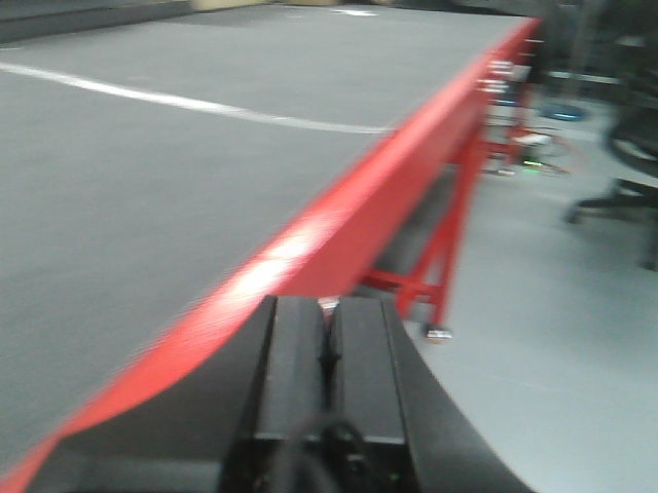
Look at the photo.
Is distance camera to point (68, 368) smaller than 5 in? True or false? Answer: False.
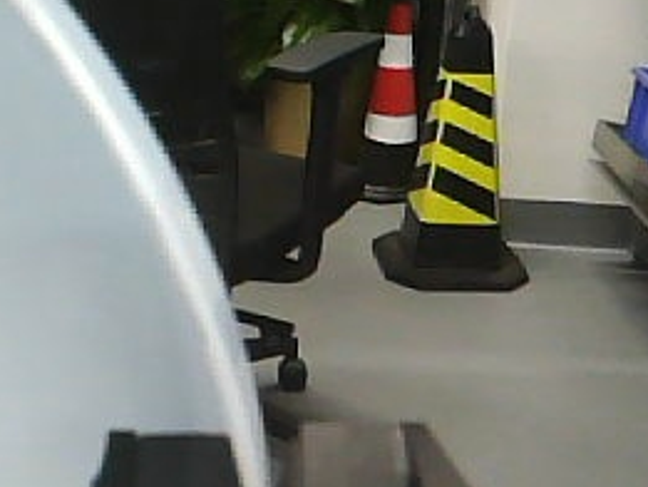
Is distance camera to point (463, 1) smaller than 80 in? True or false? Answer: False.
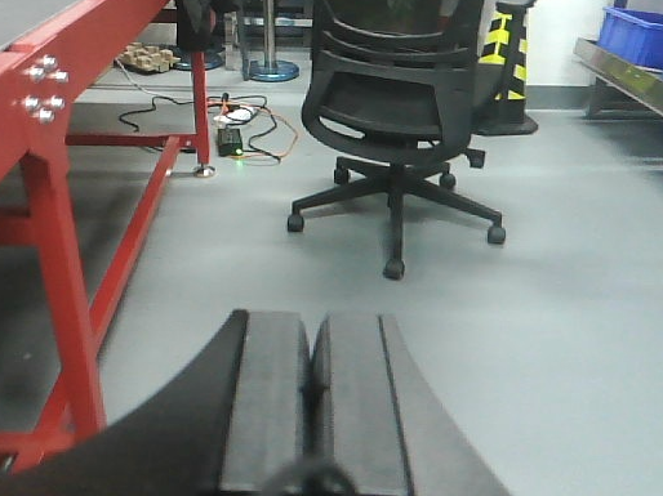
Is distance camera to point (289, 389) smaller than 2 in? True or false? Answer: False.
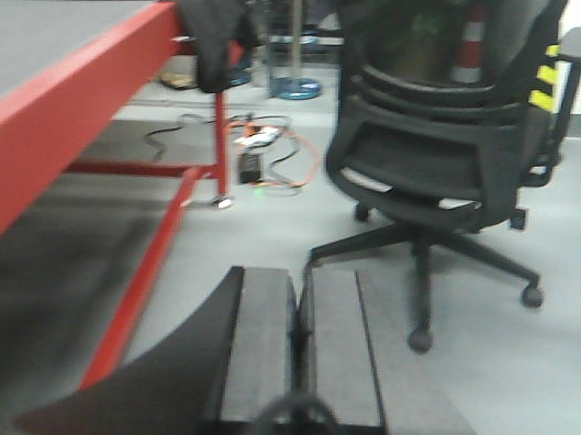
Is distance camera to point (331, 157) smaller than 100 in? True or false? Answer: True.
